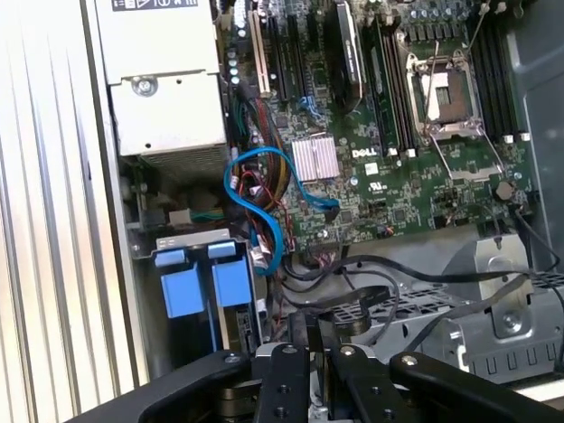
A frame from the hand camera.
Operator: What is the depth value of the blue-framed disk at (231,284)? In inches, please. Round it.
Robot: Depth: 9in.
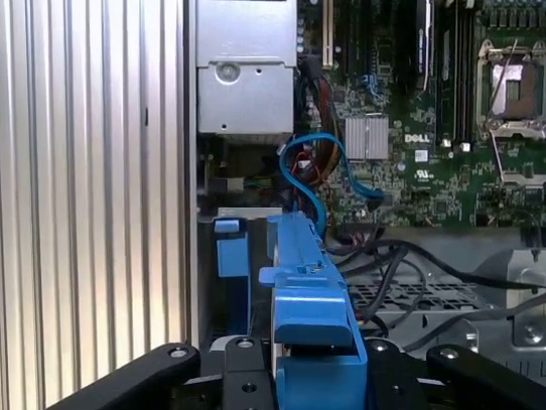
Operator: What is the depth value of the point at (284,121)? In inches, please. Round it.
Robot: Depth: 10in.
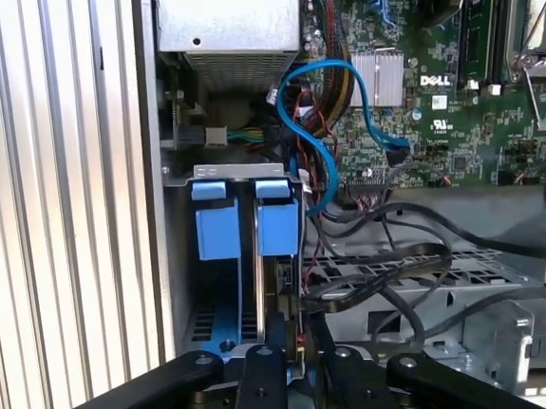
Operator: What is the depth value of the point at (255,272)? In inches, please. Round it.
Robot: Depth: 8in.
